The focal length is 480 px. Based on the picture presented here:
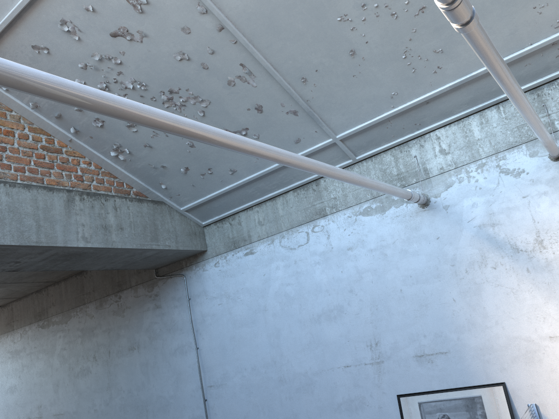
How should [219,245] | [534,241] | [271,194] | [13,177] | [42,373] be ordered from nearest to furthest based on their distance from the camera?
[534,241] < [13,177] < [271,194] < [219,245] < [42,373]

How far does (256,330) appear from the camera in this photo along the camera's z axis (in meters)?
6.25

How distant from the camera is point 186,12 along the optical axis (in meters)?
4.19

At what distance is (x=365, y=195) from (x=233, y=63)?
6.84 feet

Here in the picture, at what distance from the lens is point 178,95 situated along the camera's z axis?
16.3ft

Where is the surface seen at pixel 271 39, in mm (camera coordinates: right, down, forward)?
(-71, -1530, 4356)

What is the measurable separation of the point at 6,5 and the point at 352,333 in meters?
4.69

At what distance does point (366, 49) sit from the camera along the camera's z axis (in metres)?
4.38

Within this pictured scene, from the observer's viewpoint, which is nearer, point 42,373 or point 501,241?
point 501,241

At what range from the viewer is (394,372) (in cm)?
513

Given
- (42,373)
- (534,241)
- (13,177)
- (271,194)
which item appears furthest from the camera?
(42,373)

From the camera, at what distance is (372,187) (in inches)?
158

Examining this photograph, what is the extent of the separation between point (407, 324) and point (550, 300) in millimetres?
1374

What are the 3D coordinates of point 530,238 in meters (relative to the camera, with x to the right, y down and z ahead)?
(2.33, 0.27, 4.49)

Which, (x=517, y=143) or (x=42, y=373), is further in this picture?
(x=42, y=373)

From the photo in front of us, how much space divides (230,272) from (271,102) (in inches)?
102

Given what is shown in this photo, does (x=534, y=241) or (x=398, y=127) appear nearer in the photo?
(x=534, y=241)

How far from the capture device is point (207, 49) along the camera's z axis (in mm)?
4484

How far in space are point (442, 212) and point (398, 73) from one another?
58.4 inches

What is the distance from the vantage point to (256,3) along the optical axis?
13.4ft

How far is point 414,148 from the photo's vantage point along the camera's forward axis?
522 centimetres

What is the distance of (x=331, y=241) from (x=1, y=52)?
394 cm

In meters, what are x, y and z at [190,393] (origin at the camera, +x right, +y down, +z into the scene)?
(-1.25, 2.59, 6.82)
